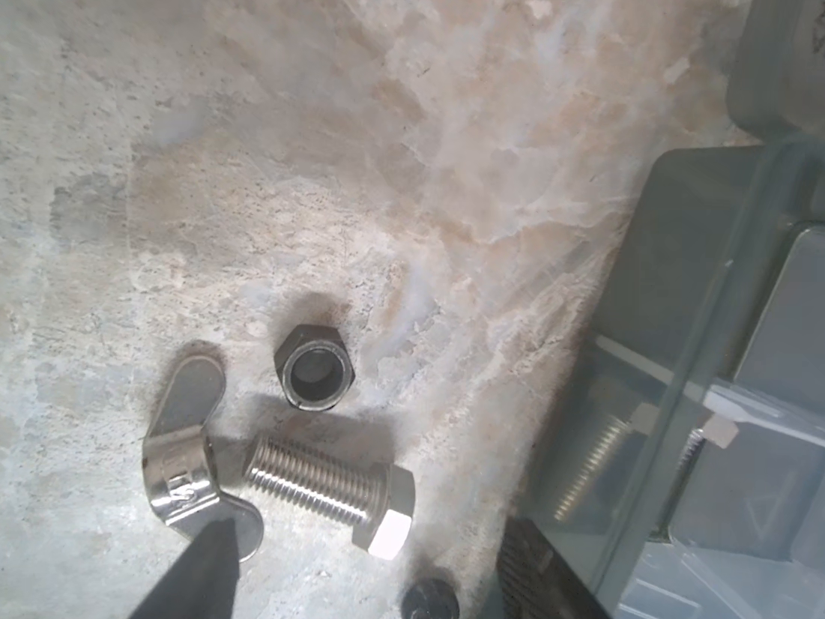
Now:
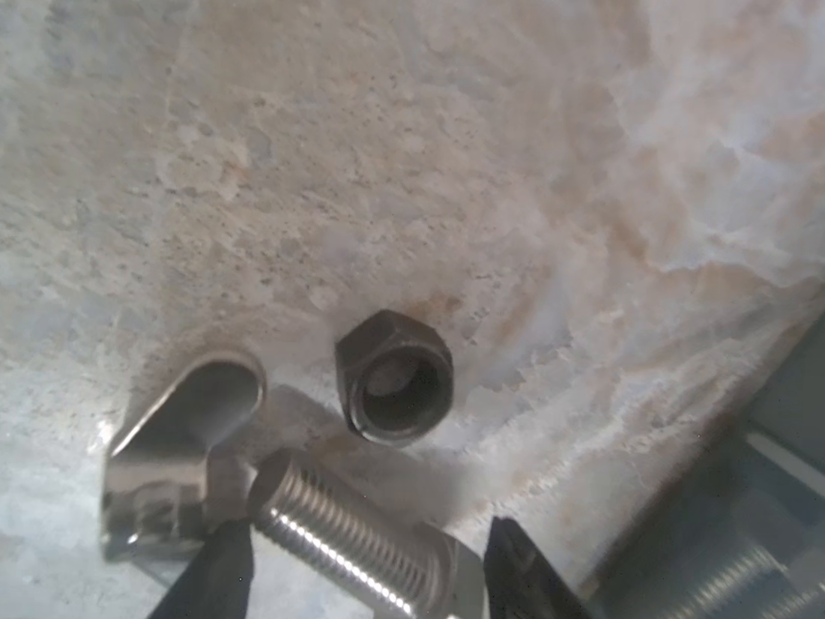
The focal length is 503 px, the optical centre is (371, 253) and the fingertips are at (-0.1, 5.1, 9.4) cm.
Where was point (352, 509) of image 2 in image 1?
[308, 460]
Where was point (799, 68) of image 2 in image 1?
[537, 84]
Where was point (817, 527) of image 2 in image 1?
[645, 391]
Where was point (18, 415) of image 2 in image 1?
[88, 453]
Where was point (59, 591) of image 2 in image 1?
[141, 565]
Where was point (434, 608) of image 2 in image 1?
[378, 509]
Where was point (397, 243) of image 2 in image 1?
[294, 280]
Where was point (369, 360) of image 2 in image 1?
[292, 360]
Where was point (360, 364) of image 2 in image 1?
[287, 364]
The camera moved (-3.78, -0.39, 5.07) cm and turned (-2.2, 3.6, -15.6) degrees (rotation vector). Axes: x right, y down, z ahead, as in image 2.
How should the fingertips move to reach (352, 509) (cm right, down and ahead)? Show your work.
In image 1: (308, 460)
Lens distortion: small
Corrected for the turn = (308, 460) rotated by (2.2, -3.6, 15.6) degrees = (226, 412)
Parallax in x = 226 - 352 = -126 px
Pixels from centre = 226 - 371 = -145 px
Depth = (focal length * move right - pixels from centre * move ahead) / parallax = (503 * (-3.78) - (-145) * 5.07) / (-126) = (-1901.34 - (-735.15)) / (-126) = -1166.19 / (-126) = 9.3 cm
Right of the camera ~ -0.3 cm
Down from the camera ~ 4.4 cm
Offset = (right, down, depth) - fingertips = (-0.3, 4.4, 9.3) - (-0.1, 5.1, 9.4) = (-0.2, -0.7, -0.1) cm
Is that point where the fingertips would close? yes
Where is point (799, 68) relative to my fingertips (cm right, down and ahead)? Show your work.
In image 1: (537, 84)
Lens distortion: small
Corrected for the turn = (537, 84) rotated by (2.2, -3.6, 15.6) degrees = (546, 113)
Parallax in x = 546 - 799 = -253 px
Pixels from centre = 546 - 371 = 175 px
Depth = (focal length * move right - pixels from centre * move ahead) / parallax = (503 * (-3.78) - 175 * 5.07) / (-253) = (-1901.34 - 887.25) / (-253) = -2788.59 / (-253) = 11.0 cm
Right of the camera ~ 9.4 cm
Down from the camera ~ -3.8 cm
Offset = (right, down, depth) - fingertips = (9.4, -3.8, 11.0) - (-0.1, 5.1, 9.4) = (9.5, -8.9, 1.6) cm
Is that point where the fingertips would close? no
